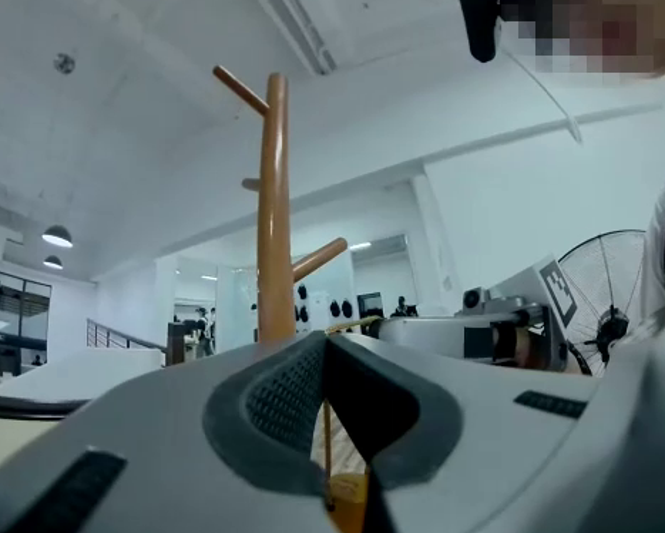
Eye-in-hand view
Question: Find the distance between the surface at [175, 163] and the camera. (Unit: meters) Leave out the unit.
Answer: 2.400

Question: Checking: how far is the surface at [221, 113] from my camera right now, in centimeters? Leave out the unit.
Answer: 195.1

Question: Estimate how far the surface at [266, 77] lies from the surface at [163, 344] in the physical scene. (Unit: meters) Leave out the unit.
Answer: 3.593

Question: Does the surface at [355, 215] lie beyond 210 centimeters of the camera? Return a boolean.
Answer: True

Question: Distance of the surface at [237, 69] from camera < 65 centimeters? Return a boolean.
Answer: False

